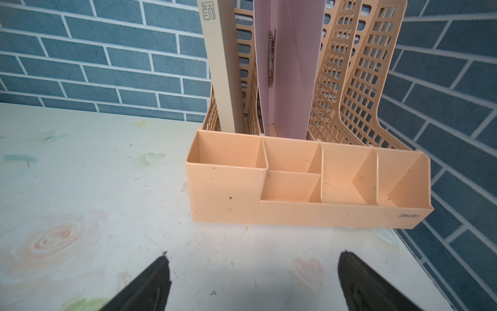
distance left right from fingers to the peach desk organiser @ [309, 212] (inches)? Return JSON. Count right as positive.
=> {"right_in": 3.0}
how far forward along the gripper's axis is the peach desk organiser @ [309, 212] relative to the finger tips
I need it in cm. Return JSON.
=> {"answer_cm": 11.8}
